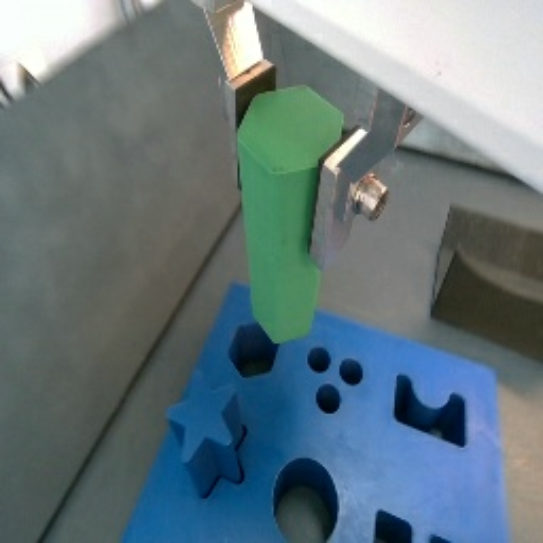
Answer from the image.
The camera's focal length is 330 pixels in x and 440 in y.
measured depth of the board located at (213, 488): 9 in
the board located at (213, 488) ↔ pixel (58, 484) distance: 6 in
pixel (113, 240) depth: 13 in
